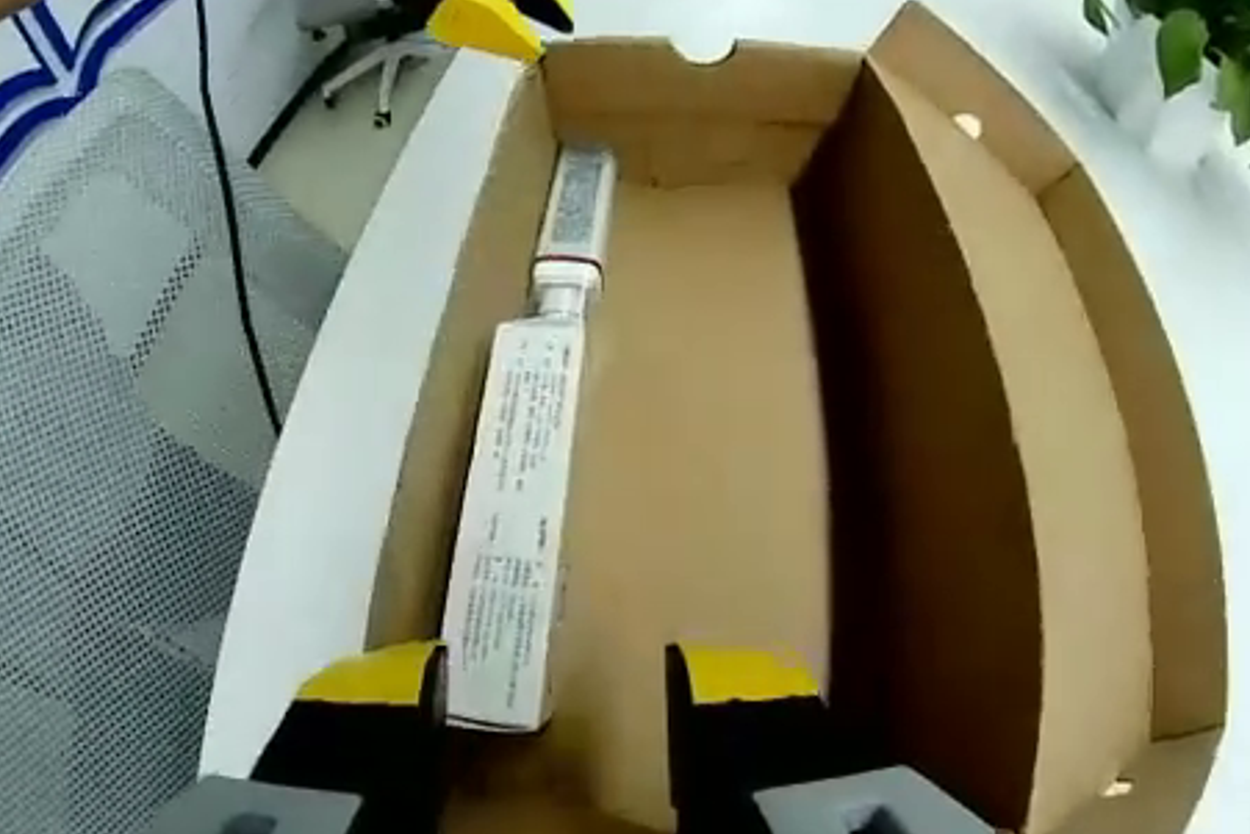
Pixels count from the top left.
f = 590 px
Query: Quick one: depth of the white tube?
Result: about 245 mm
Query: I'd like to know the width of the long white carton.
Result: about 27 mm
Query: Camera-to-long white carton range?
Result: about 153 mm
Query: Tell me the distance between the long white carton at (519, 491) and the white tube at (572, 223).
Result: about 136 mm
